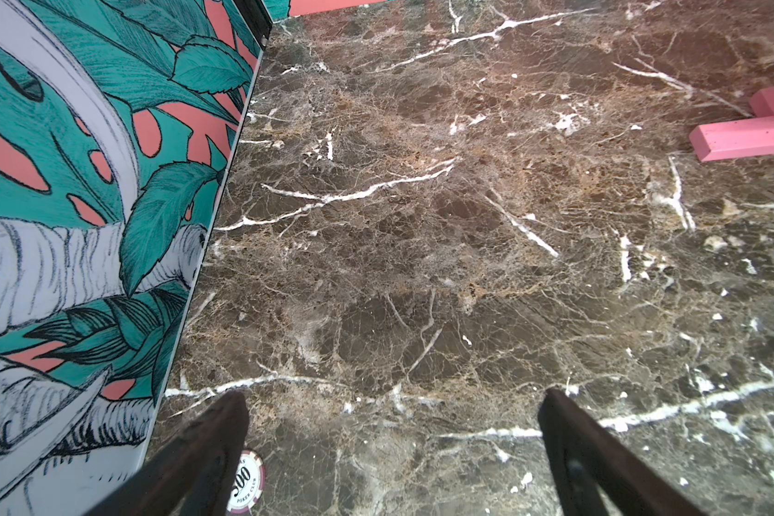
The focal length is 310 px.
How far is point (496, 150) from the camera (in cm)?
33.2
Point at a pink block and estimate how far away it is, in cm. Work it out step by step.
Position in the image: (754, 136)
Endpoints: (738, 120), (742, 156)
Apparent size = √((742 - 738)² + (156 - 120)²) = 36 px
Actual size ≈ 3.2 cm
Depth = focal length · actual size / apparent size = 310 · 3.2 / 36 = 27.6 cm
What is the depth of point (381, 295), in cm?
29.5
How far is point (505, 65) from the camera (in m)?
0.375
